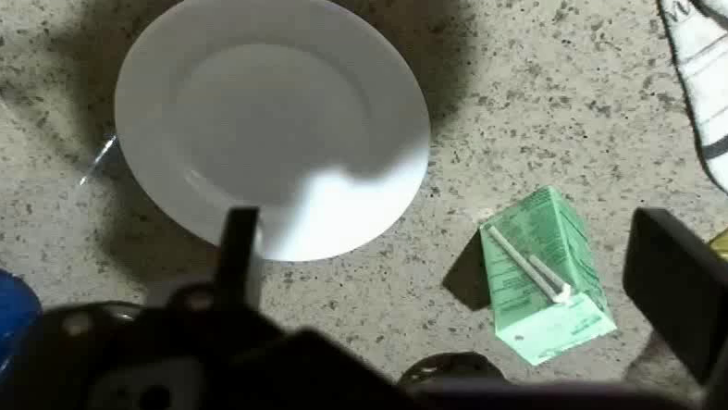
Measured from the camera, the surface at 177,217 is 52.6 centimetres away.
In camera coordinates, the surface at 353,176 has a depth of 50.2 centimetres.
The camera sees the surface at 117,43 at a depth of 45.9 centimetres.
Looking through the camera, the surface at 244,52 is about 45.2 centimetres away.
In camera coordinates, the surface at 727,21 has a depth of 42.7 centimetres.
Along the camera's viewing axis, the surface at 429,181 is 51.6 centimetres out.
